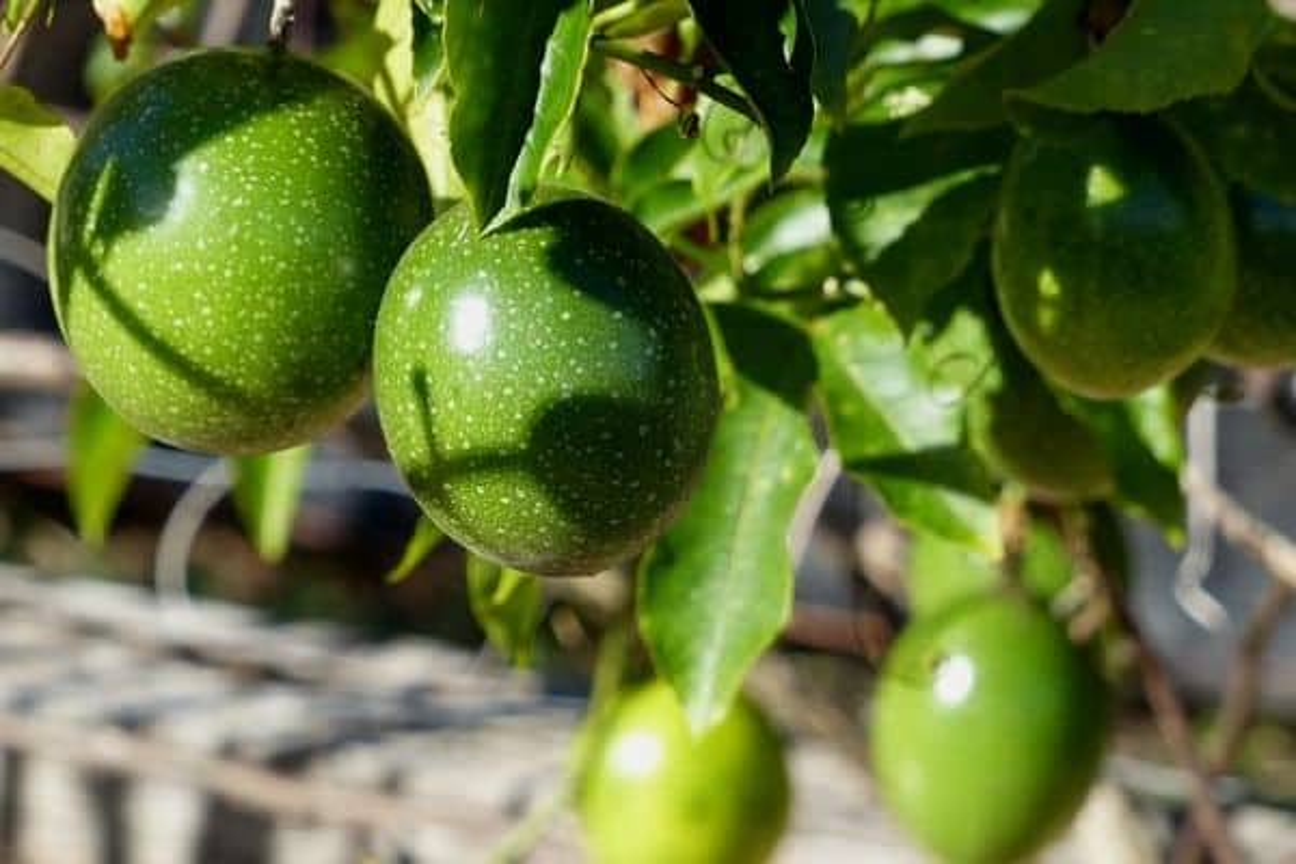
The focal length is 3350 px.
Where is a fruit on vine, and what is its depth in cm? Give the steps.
Position in the image: (232, 249)
Opposite edges: (176, 443), (288, 59)
Apparent span = sqrt((288 - 176)^2 + (443 - 59)^2) = 400 px
Physical span ≈ 6.4 cm
Distance = focal length * physical span / apparent span = 3350 * 6.4 / 400 = 53.6 cm
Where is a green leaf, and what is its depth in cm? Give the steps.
Position in the image: (733, 523)
Opposite edges: (694, 726), (780, 320)
Apparent span = sqrt((780 - 694)^2 + (726 - 320)^2) = 415 px
Physical span ≈ 8.1 cm
Distance = focal length * physical span / apparent span = 3350 * 8.1 / 415 = 65.4 cm
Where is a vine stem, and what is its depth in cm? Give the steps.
Position in the image: (675, 74)
Opposite edges: (592, 39), (759, 117)
Apparent span = sqrt((759 - 592)^2 + (117 - 39)^2) = 184 px
Physical span ≈ 2.9 cm
Distance = focal length * physical span / apparent span = 3350 * 2.9 / 184 = 52.8 cm
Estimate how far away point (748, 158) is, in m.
0.620
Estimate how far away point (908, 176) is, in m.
0.598
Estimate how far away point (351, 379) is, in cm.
53.7
